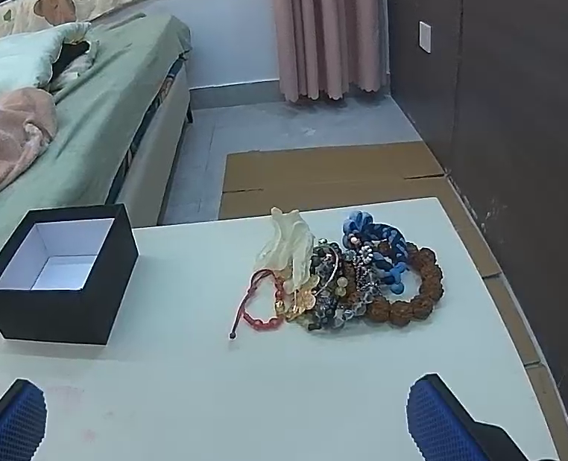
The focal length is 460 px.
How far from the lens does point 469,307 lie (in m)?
0.35

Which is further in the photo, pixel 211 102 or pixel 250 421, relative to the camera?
pixel 211 102

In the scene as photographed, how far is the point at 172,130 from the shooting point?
1373 millimetres

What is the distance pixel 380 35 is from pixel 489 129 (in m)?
0.90

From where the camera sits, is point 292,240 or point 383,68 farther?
point 383,68

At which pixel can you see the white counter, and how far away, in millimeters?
[226, 453], 269 millimeters

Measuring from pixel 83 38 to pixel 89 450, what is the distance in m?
1.23

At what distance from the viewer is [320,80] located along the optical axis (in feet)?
5.84

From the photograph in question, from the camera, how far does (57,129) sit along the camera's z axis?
2.458 feet

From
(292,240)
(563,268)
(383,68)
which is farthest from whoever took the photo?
(383,68)

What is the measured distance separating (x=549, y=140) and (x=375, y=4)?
1097 millimetres

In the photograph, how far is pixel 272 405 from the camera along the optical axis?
0.30 m

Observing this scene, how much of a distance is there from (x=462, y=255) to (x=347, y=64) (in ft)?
5.01

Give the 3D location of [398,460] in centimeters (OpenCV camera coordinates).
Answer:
(7.6, 14.3, 25.7)

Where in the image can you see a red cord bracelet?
(259, 304)

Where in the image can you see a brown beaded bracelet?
(412,293)

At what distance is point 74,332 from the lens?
0.34m

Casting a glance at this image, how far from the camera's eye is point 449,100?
4.148ft

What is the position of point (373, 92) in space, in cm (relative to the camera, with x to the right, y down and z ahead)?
(40.9, -61.5, 197.4)

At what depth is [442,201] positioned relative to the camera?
1.27m
